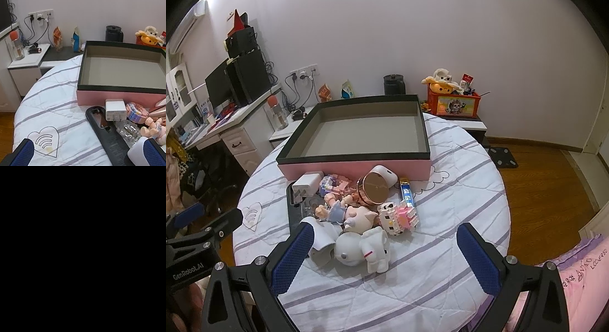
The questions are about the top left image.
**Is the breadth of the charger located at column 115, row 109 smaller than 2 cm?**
no

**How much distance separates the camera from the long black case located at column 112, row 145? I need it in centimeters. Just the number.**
22.6

